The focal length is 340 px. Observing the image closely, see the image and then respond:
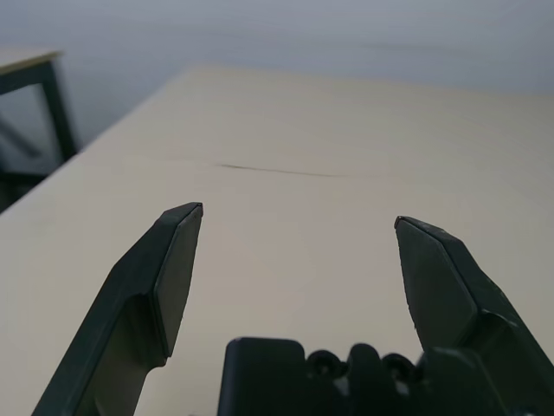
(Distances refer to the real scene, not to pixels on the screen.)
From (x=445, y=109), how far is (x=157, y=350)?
2.278 feet

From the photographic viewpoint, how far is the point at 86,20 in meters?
0.936

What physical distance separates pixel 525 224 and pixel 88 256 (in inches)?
16.52

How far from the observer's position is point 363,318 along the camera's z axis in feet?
0.808

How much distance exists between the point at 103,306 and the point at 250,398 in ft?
0.122

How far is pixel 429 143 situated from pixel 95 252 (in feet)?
1.523

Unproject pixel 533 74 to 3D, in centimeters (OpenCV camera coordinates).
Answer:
(56.8, -29.9, 74.6)

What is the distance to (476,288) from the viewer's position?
0.260 ft

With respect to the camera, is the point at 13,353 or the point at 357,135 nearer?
the point at 13,353

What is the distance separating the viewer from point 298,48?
2.758 feet

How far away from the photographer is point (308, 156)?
0.472 meters

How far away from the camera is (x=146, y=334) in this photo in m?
0.080

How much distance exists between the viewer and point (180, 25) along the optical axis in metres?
0.882

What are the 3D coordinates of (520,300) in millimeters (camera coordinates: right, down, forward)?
(187, 69, 259)

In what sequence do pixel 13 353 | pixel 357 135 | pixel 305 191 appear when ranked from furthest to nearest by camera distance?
pixel 357 135 → pixel 305 191 → pixel 13 353

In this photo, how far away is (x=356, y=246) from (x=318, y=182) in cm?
12.2

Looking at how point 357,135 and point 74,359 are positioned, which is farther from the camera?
point 357,135

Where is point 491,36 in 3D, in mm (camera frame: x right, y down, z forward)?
(465, -375, 731)

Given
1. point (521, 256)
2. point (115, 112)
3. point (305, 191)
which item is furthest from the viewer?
point (115, 112)

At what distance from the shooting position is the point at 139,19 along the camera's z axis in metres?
0.900

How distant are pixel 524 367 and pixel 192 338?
0.672ft

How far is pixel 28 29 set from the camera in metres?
0.991
